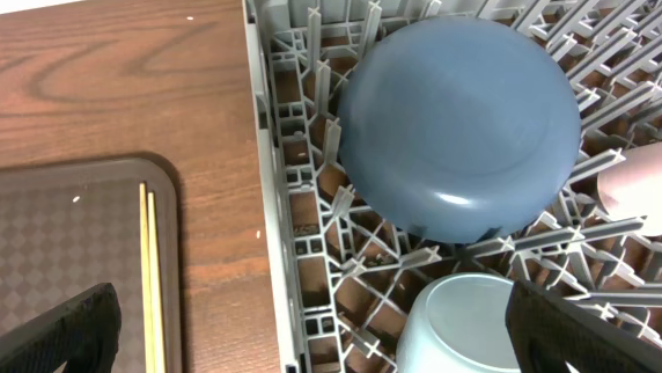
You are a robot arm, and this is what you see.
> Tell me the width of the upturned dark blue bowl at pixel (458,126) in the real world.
Maybe 18.1 centimeters.
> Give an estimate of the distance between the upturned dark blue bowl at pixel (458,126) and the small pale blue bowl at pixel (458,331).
Best guess: 14.2 centimeters.
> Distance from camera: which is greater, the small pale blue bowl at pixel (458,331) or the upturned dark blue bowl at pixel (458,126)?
The upturned dark blue bowl is farther.
